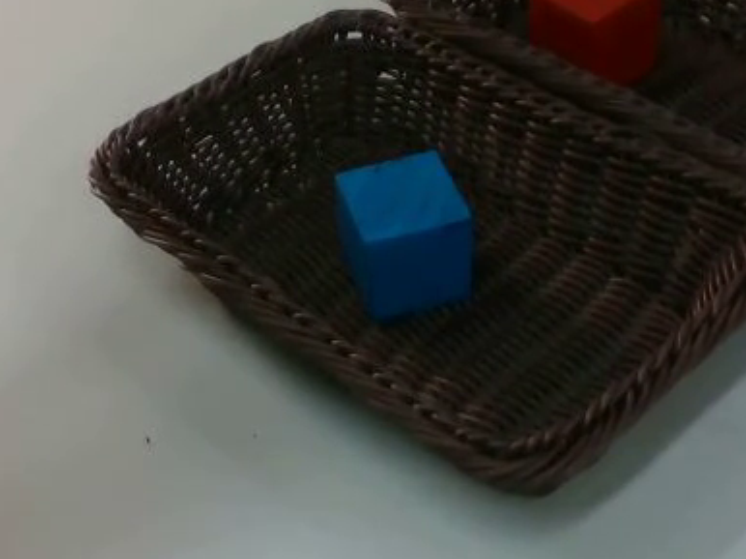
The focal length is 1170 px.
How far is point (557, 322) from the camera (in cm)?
53.5
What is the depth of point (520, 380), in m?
0.514
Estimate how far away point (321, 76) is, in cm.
62.2
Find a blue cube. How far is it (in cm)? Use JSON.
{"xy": [402, 231], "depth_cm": 50.7}
